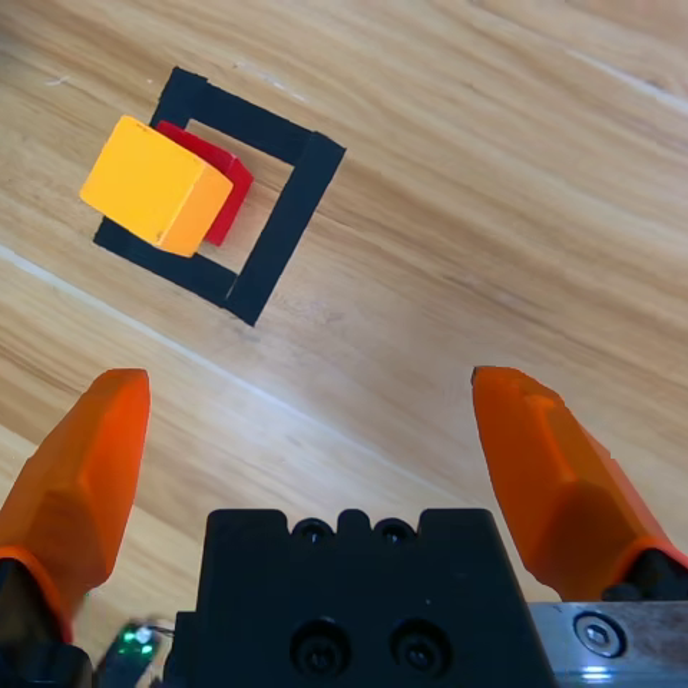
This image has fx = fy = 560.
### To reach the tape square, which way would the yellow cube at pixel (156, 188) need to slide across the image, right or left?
right

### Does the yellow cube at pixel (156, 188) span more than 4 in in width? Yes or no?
no

